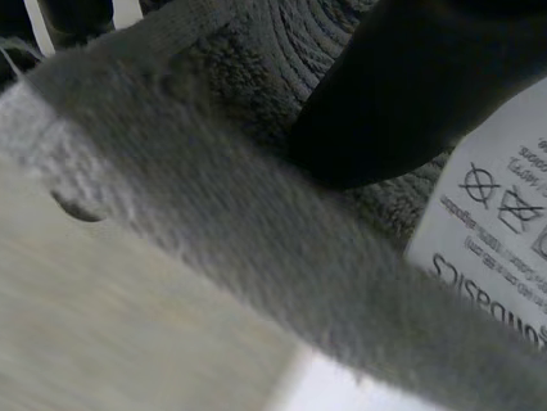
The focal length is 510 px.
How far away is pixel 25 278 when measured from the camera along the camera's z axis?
1.593 feet

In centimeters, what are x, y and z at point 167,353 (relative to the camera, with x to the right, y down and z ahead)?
(-11.4, 16.0, 53.1)

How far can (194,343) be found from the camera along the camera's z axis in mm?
540

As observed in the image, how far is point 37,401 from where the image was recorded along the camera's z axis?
0.486 metres

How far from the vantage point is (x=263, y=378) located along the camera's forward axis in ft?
1.854

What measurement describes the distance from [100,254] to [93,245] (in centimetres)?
1.2

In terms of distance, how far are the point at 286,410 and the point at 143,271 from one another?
214mm

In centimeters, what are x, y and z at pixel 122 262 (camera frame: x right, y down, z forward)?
(-15.9, 6.0, 51.8)

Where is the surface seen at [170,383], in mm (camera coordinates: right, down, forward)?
(-112, 192, 530)

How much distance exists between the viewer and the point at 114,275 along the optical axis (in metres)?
0.514

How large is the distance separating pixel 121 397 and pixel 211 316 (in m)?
0.127

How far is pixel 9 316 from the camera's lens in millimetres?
480

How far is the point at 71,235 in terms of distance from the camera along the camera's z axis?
1.645 feet

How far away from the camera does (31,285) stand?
488 mm

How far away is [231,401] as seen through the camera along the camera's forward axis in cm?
55.2
